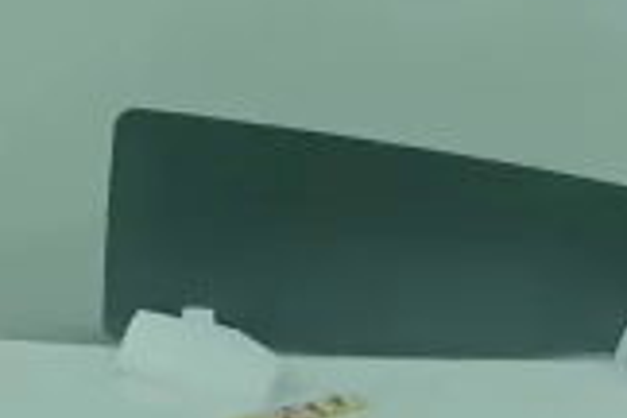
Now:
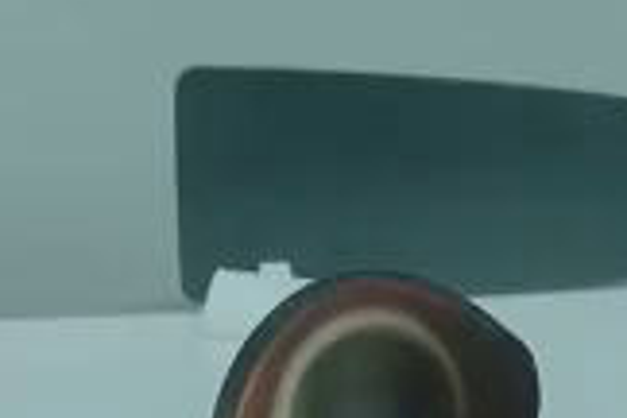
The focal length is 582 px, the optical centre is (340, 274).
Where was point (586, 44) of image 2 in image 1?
[549, 114]
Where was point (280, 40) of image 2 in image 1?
[242, 81]
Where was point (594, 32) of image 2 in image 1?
[558, 103]
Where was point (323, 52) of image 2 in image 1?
[283, 97]
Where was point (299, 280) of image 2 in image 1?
[221, 329]
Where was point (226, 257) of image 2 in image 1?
[150, 299]
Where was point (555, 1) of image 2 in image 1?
[522, 69]
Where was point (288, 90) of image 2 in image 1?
[229, 140]
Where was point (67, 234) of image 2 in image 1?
[11, 249]
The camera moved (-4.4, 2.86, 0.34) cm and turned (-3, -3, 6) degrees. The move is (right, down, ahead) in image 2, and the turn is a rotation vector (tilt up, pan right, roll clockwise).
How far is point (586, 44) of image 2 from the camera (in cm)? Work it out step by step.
Match in image 1: (549, 114)
Lens distortion: too large to triangulate
Depth ≈ 92.2 cm
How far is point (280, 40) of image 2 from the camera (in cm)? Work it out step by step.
Match in image 1: (242, 81)
Lens distortion: too large to triangulate
Depth ≈ 80.1 cm
